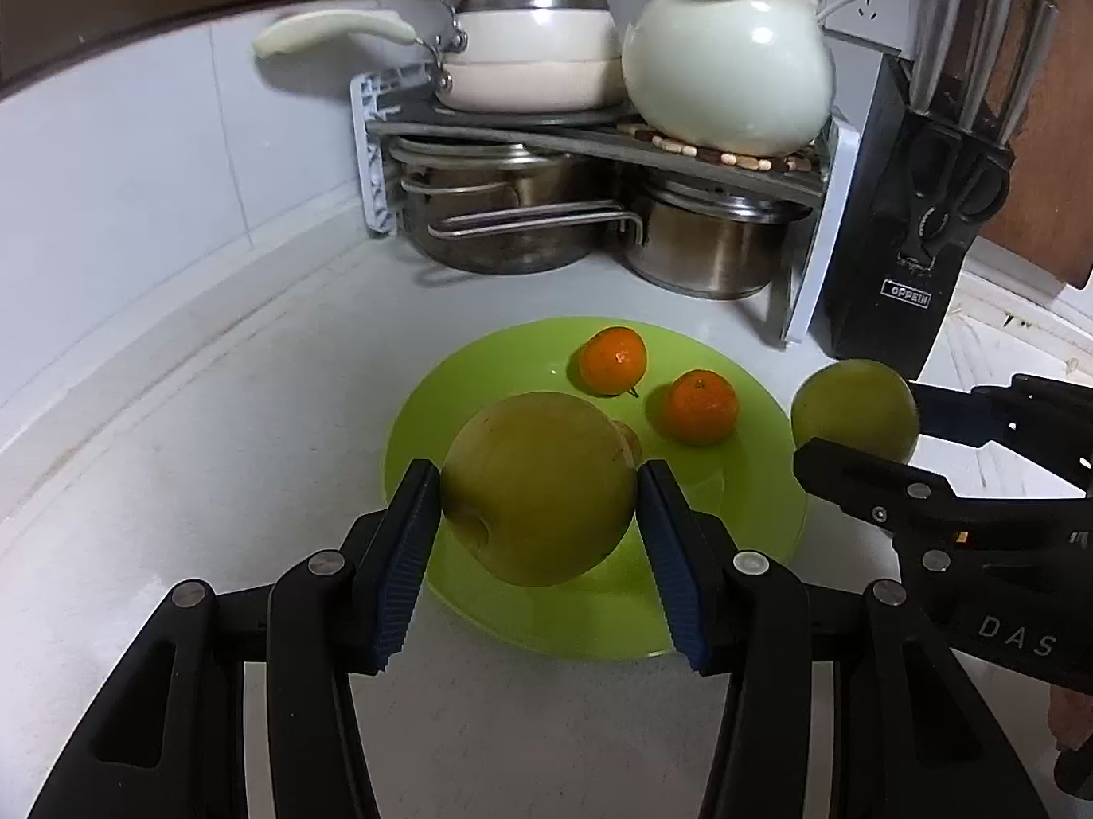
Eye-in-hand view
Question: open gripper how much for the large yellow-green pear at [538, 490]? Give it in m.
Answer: Just about 0.045 m.

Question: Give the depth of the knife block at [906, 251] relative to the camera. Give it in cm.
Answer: I'd say 26.6 cm.

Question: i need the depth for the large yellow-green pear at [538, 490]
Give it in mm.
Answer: 99 mm from the camera.

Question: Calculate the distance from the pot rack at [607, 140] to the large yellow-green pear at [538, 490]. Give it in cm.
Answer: Around 27.8 cm, point to point.

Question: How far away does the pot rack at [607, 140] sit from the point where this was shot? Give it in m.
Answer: The pot rack at [607, 140] sits about 0.313 m away.

